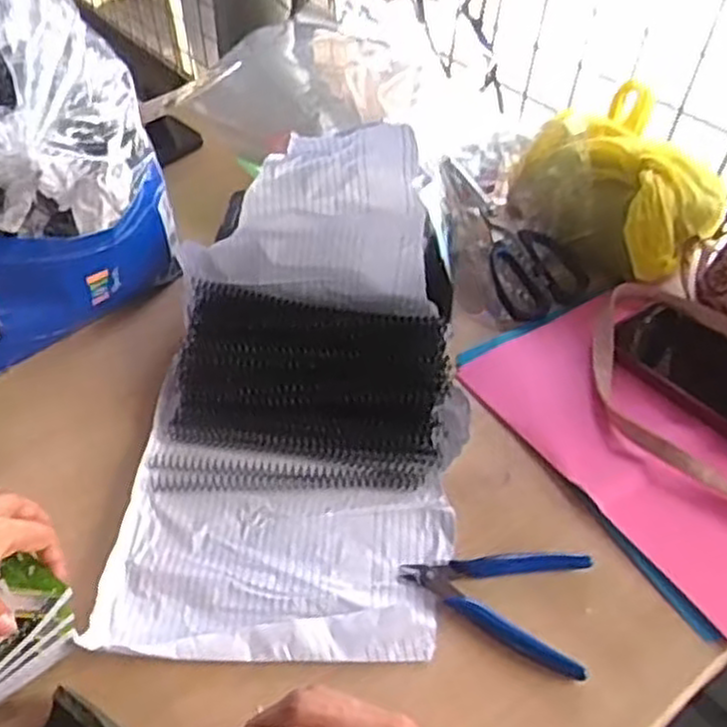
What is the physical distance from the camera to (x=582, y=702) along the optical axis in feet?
1.661

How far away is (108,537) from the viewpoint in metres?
0.547

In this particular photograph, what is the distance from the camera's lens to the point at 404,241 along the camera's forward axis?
639mm

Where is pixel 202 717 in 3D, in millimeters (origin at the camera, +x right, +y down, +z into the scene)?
(-106, 231, 475)

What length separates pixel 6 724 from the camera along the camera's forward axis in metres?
0.460

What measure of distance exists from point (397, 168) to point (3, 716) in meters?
0.490

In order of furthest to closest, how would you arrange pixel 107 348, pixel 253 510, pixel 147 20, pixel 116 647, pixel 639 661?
1. pixel 147 20
2. pixel 107 348
3. pixel 253 510
4. pixel 639 661
5. pixel 116 647

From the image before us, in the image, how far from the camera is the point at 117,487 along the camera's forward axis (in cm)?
58.0

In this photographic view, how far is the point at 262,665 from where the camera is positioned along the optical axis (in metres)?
0.493

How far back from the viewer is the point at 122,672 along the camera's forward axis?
0.474m

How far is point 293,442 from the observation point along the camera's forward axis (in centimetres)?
61.9

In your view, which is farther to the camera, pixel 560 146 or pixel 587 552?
pixel 560 146

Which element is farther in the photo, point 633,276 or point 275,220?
point 633,276

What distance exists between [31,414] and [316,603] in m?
0.306

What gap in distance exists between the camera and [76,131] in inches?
21.10

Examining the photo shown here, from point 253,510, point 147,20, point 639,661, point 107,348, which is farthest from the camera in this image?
point 147,20

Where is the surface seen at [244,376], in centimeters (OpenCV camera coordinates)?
(-10.2, 1.2, 62.8)

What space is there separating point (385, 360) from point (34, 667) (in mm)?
354

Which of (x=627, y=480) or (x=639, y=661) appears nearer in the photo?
(x=639, y=661)

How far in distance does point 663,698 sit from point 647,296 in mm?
373

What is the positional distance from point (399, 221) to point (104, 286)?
0.860 feet

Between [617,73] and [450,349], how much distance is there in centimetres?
34.8

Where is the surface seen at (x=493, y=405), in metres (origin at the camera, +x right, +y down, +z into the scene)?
(0.108, 0.039, 0.687)
